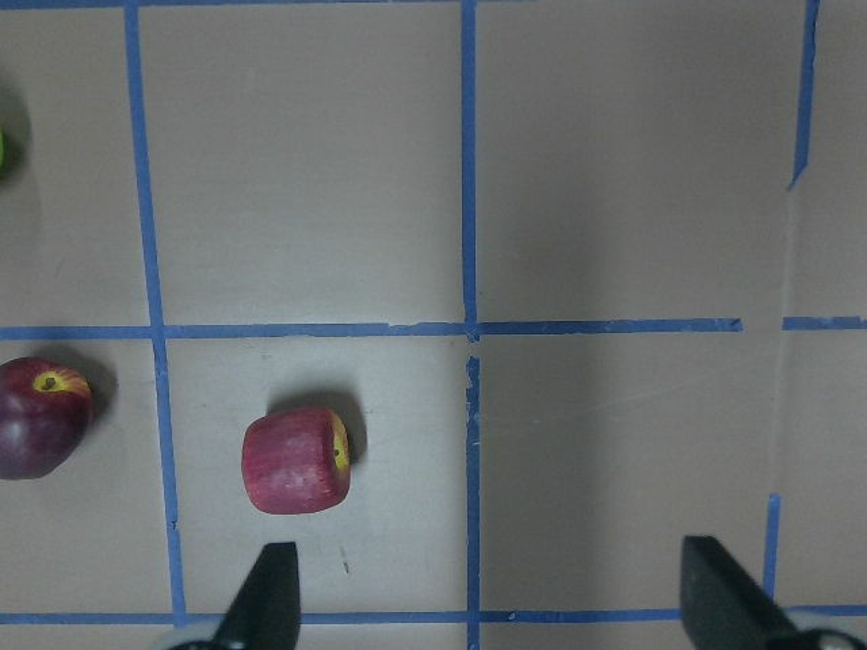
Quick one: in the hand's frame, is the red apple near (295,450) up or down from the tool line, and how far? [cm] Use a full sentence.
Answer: In the gripper's frame, the vertical correction needed to align with the red apple near (295,450) is 5.6 cm down.
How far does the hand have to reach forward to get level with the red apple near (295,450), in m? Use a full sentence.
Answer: The red apple near (295,450) lies ahead of the gripper tips, along the gripper axis, by 0.260 m.
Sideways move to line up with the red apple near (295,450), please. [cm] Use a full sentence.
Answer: Taken left-right from the claw, the red apple near (295,450) is located 11.0 cm to the left.
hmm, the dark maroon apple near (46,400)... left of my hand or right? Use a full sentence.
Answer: Relative to the end effector, the dark maroon apple near (46,400) falls on the left.
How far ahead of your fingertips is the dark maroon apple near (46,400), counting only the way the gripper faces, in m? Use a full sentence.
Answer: The fingertips would come level with the dark maroon apple near (46,400) after a forward move of 0.273 m.
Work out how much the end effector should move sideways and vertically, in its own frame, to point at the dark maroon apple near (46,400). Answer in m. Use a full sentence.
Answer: In the gripper's own frame, pointing the fingers straight at the dark maroon apple near (46,400) calls for a shift of 0.286 m to the left and 0.024 m down.
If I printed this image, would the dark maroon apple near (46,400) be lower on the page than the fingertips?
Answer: No.
